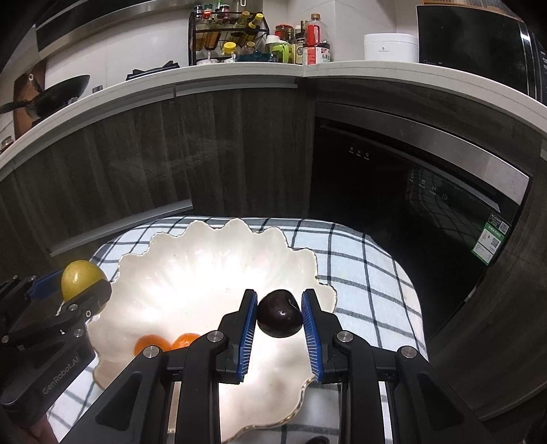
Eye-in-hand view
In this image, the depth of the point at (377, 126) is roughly 414 mm.
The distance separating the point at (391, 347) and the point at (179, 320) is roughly 269 mm.
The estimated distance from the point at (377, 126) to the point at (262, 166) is 378 mm.
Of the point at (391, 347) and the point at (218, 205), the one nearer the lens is the point at (391, 347).
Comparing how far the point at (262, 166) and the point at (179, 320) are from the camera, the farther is the point at (262, 166).
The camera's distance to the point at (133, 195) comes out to 540 mm.
